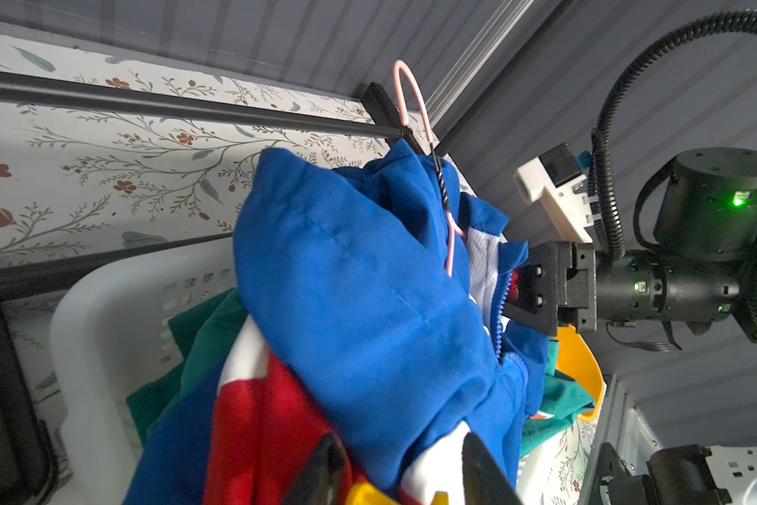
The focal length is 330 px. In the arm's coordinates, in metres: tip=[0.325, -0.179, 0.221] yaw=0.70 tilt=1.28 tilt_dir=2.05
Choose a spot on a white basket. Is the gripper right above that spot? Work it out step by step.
White basket: at (96, 354)
Where the gripper would land: (372, 460)
Gap right in the image ≈ -0.093 m
Gap up in the image ≈ 0.046 m
Image right, in the arm's axes = (cos(yaw), sin(yaw)) = (cos(0.70), sin(0.70)) = (0.765, 0.644)
Image up, in the arm's axes = (-sin(yaw), cos(yaw)) = (-0.644, 0.765)
Move = gap right × image right + gap up × image up = -0.093 × (0.765, 0.644) + 0.046 × (-0.644, 0.765) = (-0.101, -0.025) m
Goal = tip + move = (0.325, -0.179) + (-0.101, -0.025) = (0.224, -0.204) m
Distance to move = √((-0.101)² + (-0.025)²) = 0.104 m
Lined up (within 0.02 m)? 0.104 ≥ 0.02, so no
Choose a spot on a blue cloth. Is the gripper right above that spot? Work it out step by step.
Blue cloth: at (363, 315)
Where the gripper would land: (372, 460)
Gap right in the image ≈ -0.011 m
Gap up in the image ≈ 0.042 m
Image right, in the arm's axes = (cos(yaw), sin(yaw)) = (cos(0.70), sin(0.70)) = (0.765, 0.644)
Image up, in the arm's axes = (-sin(yaw), cos(yaw)) = (-0.644, 0.765)
Move = gap right × image right + gap up × image up = -0.011 × (0.765, 0.644) + 0.042 × (-0.644, 0.765) = (-0.035, 0.025) m
Goal = tip + move = (0.325, -0.179) + (-0.035, 0.025) = (0.290, -0.154) m
Distance to move = √((-0.035)² + 0.025²) = 0.043 m
Lined up (within 0.02 m)? 0.043 ≥ 0.02, so no
